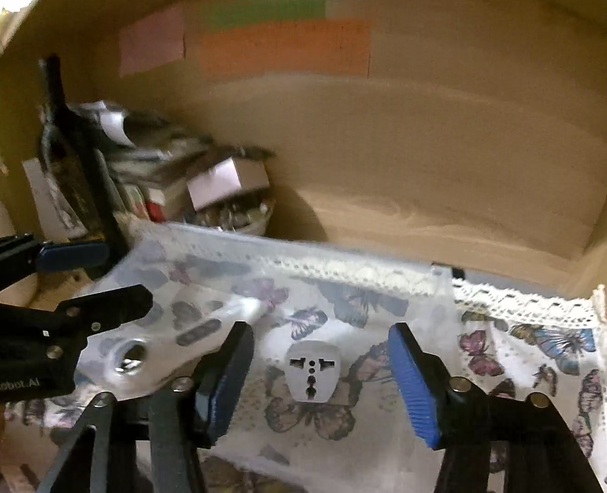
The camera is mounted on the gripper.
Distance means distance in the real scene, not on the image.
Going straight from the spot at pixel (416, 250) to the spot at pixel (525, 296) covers 149 mm.
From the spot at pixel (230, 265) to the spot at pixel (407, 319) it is 193 mm.
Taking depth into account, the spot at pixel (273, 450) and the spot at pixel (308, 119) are 314 mm apart.
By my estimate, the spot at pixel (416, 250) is 339 mm from the camera.
